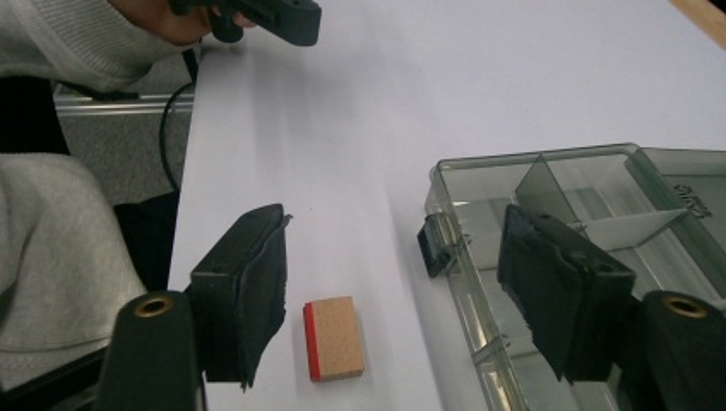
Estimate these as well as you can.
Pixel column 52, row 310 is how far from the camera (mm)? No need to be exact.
200
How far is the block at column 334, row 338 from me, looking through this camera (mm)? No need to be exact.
173
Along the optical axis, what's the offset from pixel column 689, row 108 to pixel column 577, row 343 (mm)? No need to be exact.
-246
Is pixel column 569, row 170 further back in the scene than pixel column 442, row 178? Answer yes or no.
yes
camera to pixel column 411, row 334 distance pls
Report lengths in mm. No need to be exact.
193
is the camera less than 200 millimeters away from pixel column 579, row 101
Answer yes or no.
no
